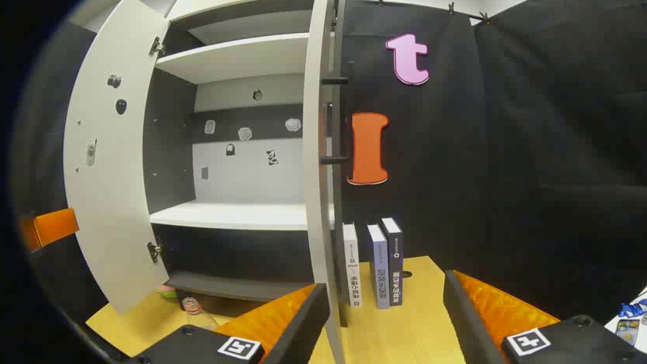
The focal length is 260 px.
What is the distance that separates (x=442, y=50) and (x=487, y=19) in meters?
0.376

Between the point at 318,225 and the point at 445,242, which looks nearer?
the point at 318,225

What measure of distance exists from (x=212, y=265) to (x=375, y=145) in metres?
0.774

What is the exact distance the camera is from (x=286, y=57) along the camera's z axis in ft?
1.996

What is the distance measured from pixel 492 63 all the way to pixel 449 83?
0.897 ft

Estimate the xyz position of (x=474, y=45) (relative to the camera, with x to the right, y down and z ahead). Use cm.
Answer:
(69.3, -76.7, 88.3)

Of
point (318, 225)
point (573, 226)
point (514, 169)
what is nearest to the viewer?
point (318, 225)

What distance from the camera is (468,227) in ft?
3.163

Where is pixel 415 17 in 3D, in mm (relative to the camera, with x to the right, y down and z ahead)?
(390, -909, 906)

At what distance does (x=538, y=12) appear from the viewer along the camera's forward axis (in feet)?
1.711

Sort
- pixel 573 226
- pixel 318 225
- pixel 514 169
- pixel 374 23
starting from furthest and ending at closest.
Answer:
pixel 374 23 → pixel 514 169 → pixel 573 226 → pixel 318 225

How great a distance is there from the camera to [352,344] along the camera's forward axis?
19.20 inches

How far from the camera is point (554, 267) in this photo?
0.613 m

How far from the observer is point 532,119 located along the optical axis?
2.337ft

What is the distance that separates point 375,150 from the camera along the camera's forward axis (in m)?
0.961

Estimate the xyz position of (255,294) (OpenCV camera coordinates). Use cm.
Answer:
(-18.4, 31.3, 55.5)

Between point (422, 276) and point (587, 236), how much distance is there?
0.666 metres

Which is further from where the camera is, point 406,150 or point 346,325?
point 406,150

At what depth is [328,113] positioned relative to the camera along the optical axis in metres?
0.480

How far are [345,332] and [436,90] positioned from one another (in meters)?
1.069

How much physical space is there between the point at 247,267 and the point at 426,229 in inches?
28.85

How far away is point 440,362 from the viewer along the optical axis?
1.196 feet
